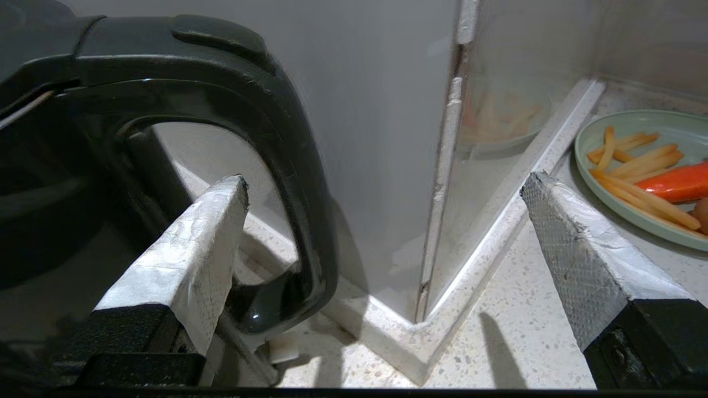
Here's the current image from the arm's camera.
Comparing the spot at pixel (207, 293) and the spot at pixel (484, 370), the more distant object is the spot at pixel (484, 370).
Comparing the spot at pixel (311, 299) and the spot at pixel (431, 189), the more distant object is the spot at pixel (311, 299).
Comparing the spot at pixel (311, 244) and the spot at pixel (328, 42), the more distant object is the spot at pixel (311, 244).
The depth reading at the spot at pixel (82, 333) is 7 centimeters.
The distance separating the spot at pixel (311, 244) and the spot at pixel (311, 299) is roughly 4 centimeters.
